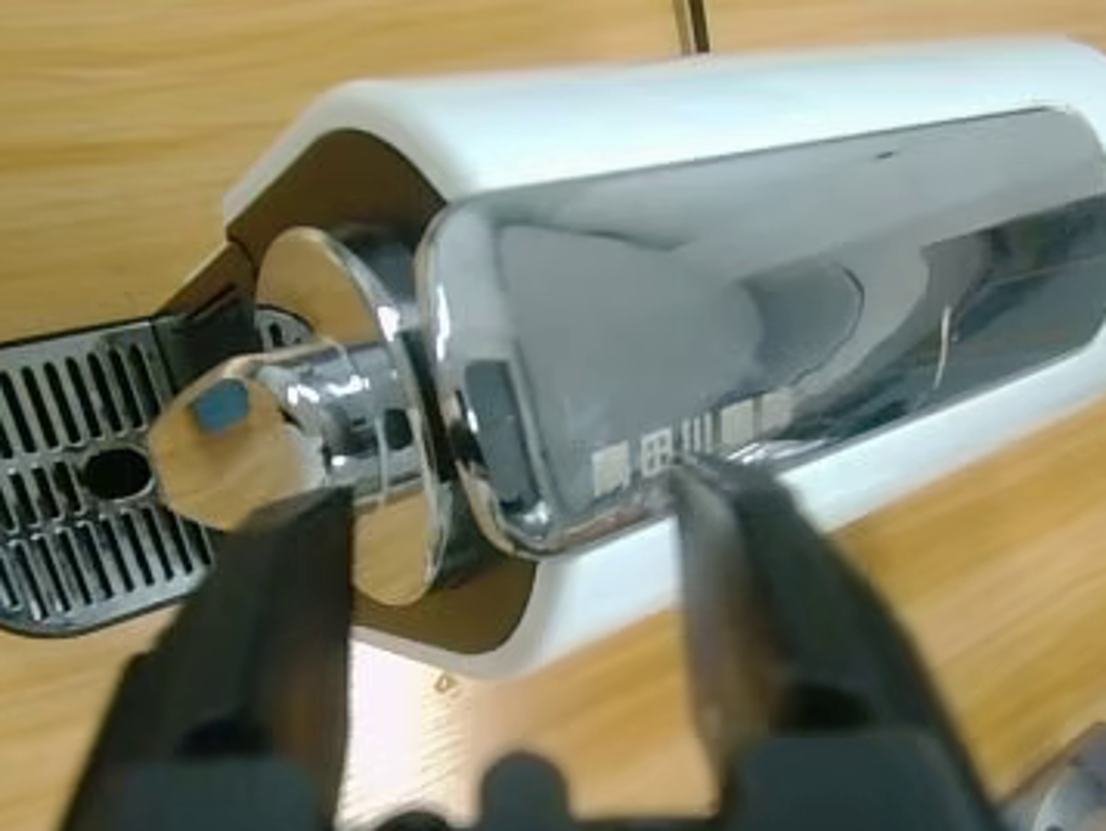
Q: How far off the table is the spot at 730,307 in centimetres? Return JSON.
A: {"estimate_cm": 21.0}
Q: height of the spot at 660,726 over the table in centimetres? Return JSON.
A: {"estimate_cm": 0.0}
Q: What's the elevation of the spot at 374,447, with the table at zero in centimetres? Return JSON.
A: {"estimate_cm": 18.3}
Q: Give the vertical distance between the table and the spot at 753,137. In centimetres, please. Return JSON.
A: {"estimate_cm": 20.5}
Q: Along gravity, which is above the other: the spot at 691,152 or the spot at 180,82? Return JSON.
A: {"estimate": "spot at 691,152"}
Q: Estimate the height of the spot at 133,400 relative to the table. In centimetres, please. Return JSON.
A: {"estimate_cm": 2.5}
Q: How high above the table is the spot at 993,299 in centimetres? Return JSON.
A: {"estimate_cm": 21.4}
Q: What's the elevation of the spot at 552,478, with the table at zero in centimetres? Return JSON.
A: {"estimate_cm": 20.6}
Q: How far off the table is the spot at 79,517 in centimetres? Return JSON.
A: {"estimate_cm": 2.5}
